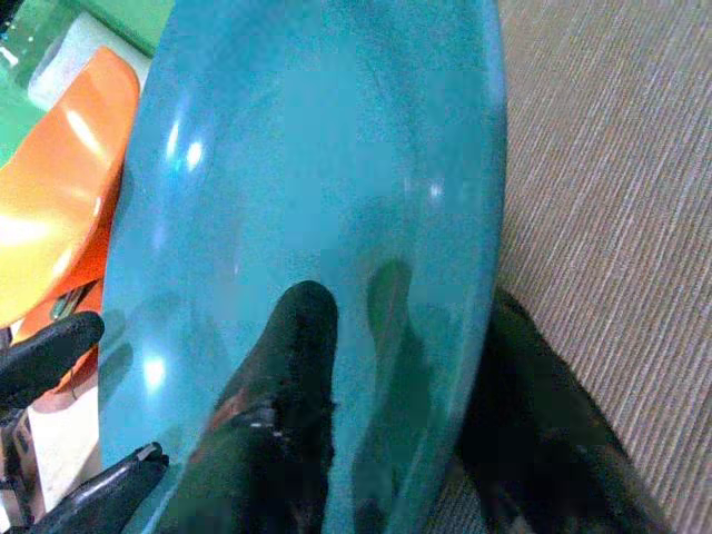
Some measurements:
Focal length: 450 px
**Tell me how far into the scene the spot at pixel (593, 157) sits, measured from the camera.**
~0.111 m

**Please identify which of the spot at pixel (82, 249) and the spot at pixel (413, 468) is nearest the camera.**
the spot at pixel (413, 468)

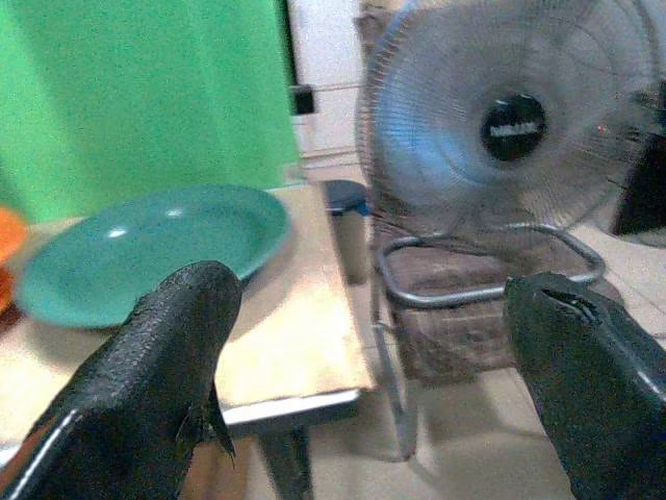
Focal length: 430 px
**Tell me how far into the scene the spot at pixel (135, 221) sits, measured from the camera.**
~0.434 m

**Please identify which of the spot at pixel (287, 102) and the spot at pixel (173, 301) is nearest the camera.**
the spot at pixel (173, 301)

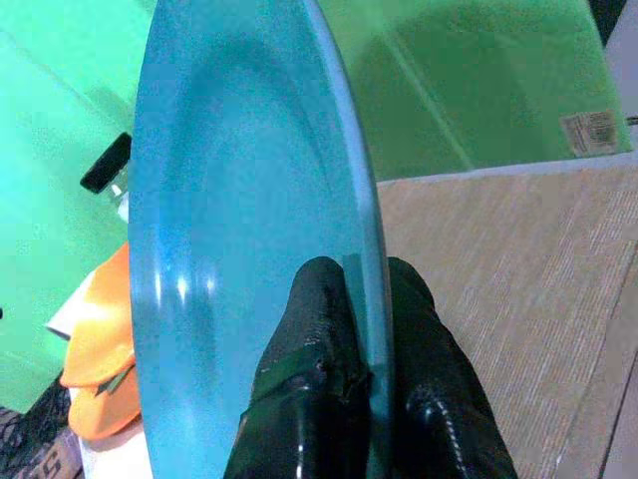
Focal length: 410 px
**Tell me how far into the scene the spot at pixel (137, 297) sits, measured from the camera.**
~0.225 m

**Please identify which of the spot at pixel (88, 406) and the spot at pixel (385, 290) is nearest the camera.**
the spot at pixel (385, 290)

